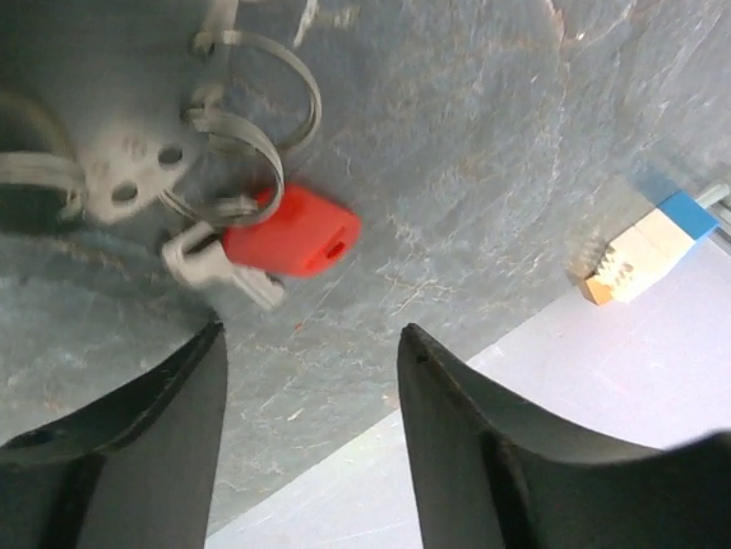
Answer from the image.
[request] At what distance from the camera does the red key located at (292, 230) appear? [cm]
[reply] Looks like 11.9 cm.
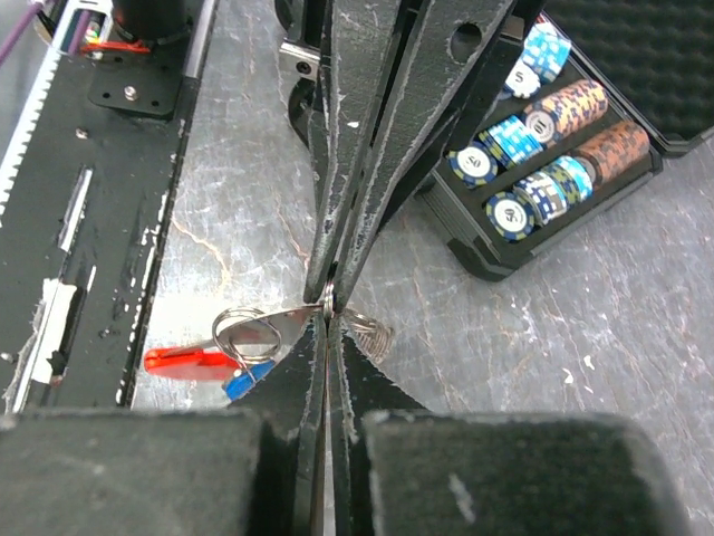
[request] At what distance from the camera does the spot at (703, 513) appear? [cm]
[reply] Looks like 37.7 cm.
